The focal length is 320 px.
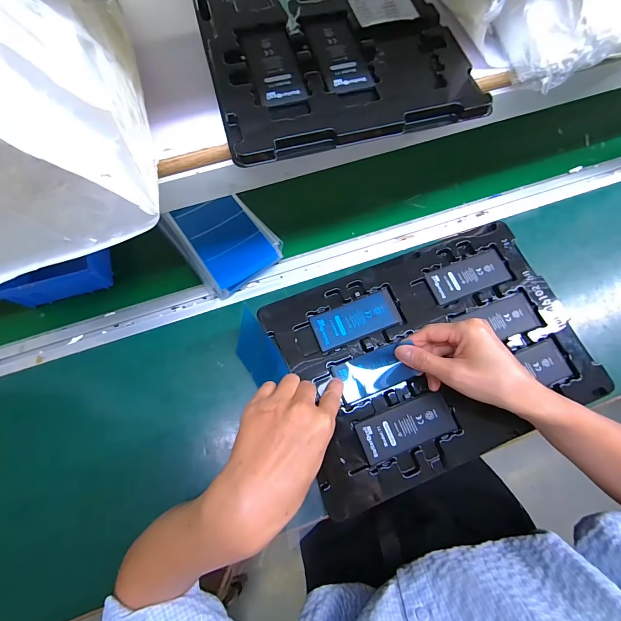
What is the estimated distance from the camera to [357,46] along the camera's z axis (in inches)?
11.82

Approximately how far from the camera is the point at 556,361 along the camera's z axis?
356 mm

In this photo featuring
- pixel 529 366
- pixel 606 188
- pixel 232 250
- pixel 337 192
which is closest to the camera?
pixel 529 366

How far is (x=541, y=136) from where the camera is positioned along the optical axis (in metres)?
0.574

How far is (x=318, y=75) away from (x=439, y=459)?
1.269 feet

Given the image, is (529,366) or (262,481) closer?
(262,481)

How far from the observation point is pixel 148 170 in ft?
0.730

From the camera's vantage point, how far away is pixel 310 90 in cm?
27.9

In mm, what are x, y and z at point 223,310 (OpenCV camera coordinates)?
(-120, 0, 445)

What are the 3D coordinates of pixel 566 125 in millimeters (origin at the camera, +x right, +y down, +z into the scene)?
(464, -334, 570)

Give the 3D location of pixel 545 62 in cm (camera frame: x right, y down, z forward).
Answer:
(20.5, -21.6, 27.4)

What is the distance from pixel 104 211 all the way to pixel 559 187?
65.5 centimetres

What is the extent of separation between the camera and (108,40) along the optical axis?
20.1 centimetres

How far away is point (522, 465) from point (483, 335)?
3.266 ft

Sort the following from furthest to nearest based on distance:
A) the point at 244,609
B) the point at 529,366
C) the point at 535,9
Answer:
1. the point at 244,609
2. the point at 529,366
3. the point at 535,9

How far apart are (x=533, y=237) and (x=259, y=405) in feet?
1.684

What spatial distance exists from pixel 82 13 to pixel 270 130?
0.130 metres

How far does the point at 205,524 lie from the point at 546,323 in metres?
0.397

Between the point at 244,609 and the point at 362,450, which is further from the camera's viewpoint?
the point at 244,609

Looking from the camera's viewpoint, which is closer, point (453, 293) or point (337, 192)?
point (453, 293)

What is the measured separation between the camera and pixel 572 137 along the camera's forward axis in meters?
0.562

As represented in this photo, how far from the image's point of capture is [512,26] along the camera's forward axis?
0.280 meters

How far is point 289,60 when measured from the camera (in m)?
0.294
